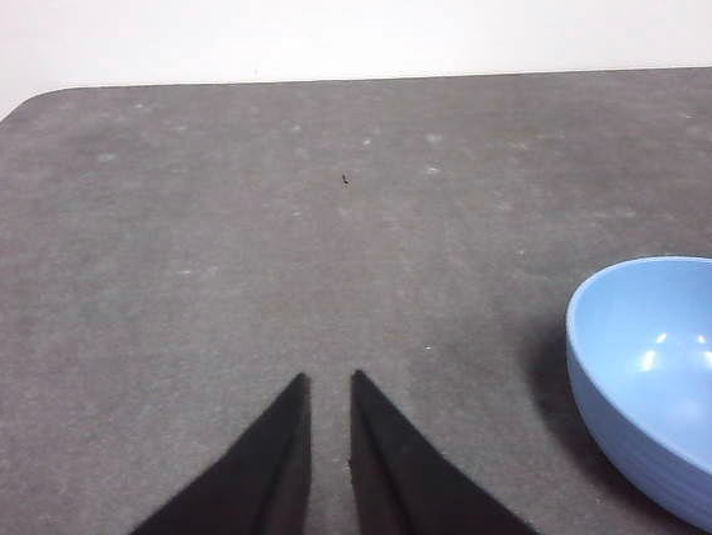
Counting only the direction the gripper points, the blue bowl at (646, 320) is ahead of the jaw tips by 15 cm.
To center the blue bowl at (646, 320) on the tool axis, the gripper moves 15 cm to the right and 6 cm down.
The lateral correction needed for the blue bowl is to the right.
